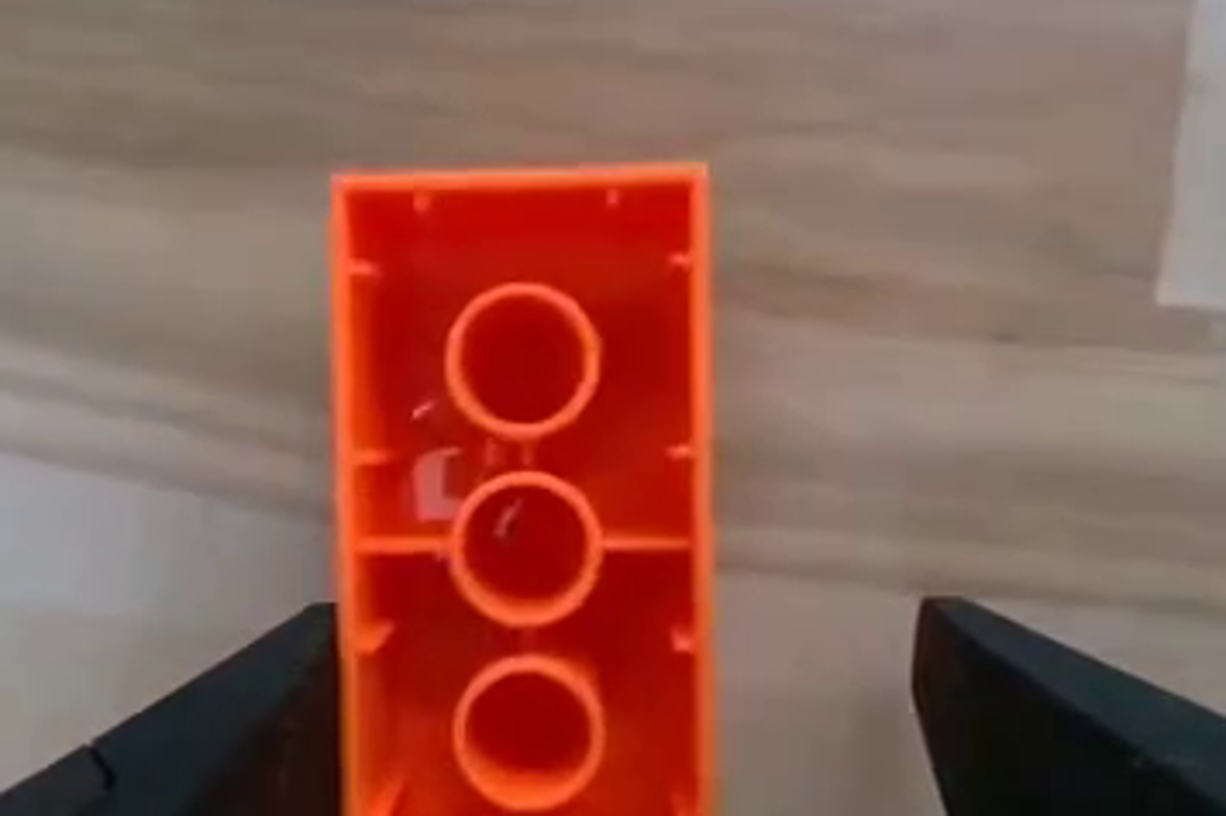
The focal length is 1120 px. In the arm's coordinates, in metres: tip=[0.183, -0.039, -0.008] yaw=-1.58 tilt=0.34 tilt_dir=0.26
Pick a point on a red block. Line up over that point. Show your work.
Red block: at (525, 624)
Spot straight below the gripper: (654, 643)
Error right in the image ≈ -0.011 m
Error up in the image ≈ 0.004 m
Image right, in the arm's axes = (cos(yaw), sin(yaw)) = (cos(-1.58), sin(-1.58)) = (-0.009, -1.000)
Image up, in the arm's axes = (-sin(yaw), cos(yaw)) = (1.000, -0.009)
Move = error right × image right + error up × image up = -0.011 × (-0.009, -1.000) + 0.004 × (1.000, -0.009) = (0.004, 0.011) m
New position = tip + move = (0.183, -0.039) + (0.004, 0.011) = (0.187, -0.028) m
Length of the move = √(0.004² + 0.011²) = 0.012 m
Lined up before moving (within 0.02 m)? 0.012 < 0.02, so yes
